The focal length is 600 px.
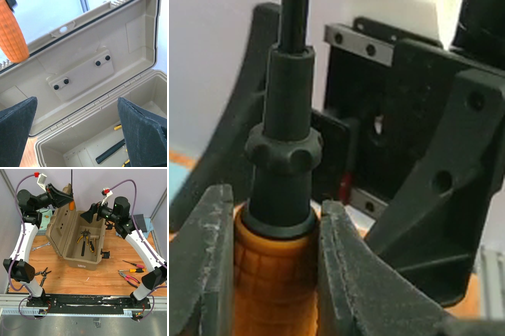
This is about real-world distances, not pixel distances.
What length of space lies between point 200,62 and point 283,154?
0.83 meters

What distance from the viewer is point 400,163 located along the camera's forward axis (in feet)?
0.97

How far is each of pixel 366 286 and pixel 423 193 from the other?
0.494ft

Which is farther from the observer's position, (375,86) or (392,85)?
(375,86)

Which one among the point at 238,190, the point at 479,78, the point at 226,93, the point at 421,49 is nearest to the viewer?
the point at 479,78

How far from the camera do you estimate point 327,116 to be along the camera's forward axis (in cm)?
30.4

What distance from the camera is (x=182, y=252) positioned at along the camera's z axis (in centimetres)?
9.8

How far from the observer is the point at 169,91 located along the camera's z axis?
94.8 cm

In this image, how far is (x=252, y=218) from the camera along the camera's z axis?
125 millimetres

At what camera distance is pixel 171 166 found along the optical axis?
869mm

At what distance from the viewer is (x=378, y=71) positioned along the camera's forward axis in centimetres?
29.3

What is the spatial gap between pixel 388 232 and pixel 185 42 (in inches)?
29.13

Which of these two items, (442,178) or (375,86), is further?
(375,86)

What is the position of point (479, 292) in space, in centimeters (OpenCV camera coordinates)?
(21.5, 18.8, 94.9)

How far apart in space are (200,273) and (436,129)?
7.44 inches

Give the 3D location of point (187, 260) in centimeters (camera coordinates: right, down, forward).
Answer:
(-2.4, 1.5, 9.5)

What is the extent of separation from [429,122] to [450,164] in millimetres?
35

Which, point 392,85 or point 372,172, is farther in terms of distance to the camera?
point 372,172

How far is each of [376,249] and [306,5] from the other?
0.14 m

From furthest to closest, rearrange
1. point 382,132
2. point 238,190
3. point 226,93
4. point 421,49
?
point 226,93, point 238,190, point 382,132, point 421,49

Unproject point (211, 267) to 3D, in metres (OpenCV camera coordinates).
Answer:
(-0.020, 0.016, 0.095)

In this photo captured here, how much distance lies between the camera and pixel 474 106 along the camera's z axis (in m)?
0.24

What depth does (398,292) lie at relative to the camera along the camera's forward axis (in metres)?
0.09
